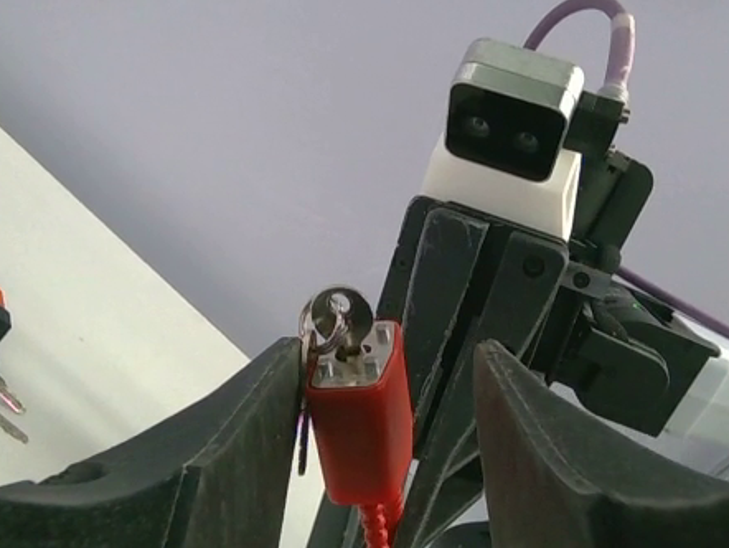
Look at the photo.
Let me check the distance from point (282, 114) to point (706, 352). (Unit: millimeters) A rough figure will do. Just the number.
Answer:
485
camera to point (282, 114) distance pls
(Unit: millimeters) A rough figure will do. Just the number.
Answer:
669
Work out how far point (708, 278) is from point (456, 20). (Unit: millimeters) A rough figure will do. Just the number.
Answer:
364
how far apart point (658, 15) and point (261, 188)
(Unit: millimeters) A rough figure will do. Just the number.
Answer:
428
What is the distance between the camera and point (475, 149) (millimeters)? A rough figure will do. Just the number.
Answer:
228
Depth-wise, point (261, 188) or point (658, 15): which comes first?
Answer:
point (658, 15)
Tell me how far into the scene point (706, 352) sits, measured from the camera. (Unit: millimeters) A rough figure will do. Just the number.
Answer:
310
